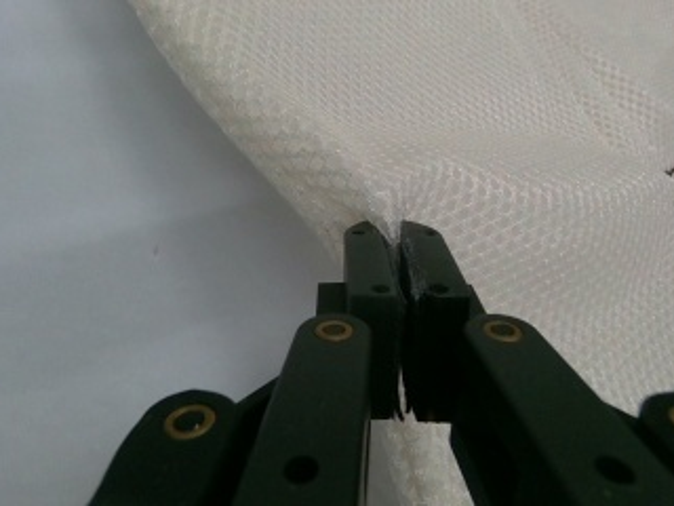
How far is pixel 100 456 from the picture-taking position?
111mm

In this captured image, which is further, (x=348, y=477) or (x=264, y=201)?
(x=264, y=201)

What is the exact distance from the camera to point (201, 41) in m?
0.130

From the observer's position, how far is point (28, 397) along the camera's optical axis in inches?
4.33

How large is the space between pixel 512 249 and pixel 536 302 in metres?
0.022

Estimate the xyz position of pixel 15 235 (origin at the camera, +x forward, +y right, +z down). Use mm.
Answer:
(120, -84, -5)

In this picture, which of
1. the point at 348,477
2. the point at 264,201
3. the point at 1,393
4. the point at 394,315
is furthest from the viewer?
the point at 264,201

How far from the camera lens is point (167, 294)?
12.8cm

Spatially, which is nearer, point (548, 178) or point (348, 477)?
point (348, 477)

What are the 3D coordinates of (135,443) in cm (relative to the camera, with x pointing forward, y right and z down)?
(5.6, -2.5, 2.3)

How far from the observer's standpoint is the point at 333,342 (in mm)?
72

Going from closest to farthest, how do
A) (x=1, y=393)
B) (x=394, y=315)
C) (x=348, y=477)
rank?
(x=348, y=477) → (x=394, y=315) → (x=1, y=393)

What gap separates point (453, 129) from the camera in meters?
0.187

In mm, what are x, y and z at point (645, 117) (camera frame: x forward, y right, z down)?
(231, 159, -70)

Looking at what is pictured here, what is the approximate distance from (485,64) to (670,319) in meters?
0.135

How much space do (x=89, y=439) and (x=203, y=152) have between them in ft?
0.284

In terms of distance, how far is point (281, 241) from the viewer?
0.478 feet

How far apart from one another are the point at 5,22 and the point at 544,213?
184 millimetres

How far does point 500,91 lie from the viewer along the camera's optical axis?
0.672ft

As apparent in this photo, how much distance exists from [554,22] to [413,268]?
0.211m

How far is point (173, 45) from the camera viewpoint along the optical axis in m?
0.128

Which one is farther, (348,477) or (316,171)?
(316,171)
